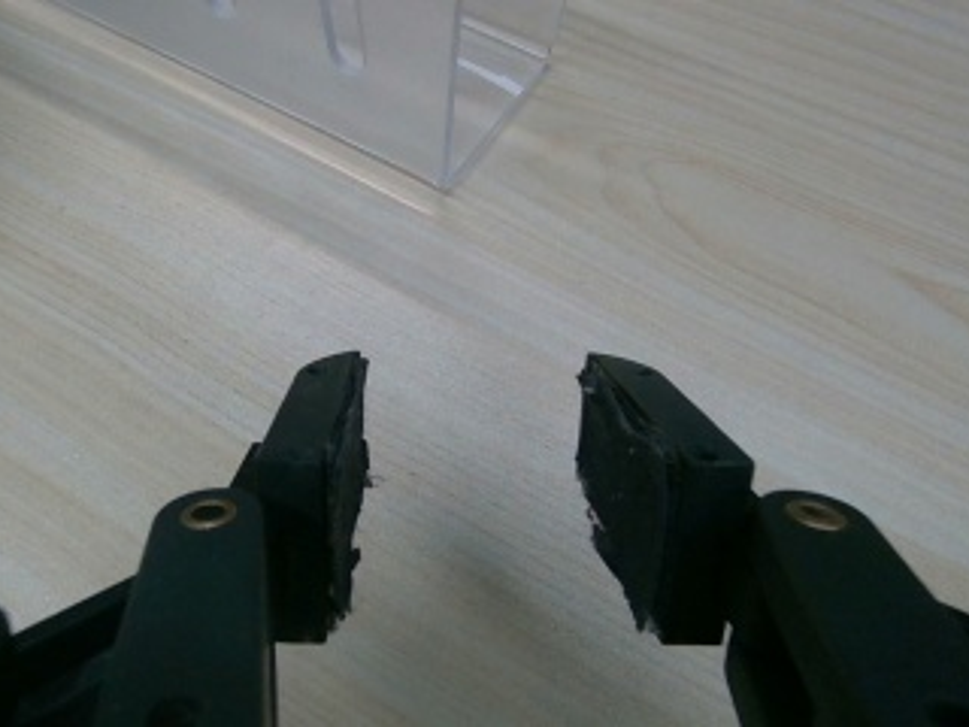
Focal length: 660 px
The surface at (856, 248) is 0 millimeters above the tabletop.
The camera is 138 millimeters above the tabletop.
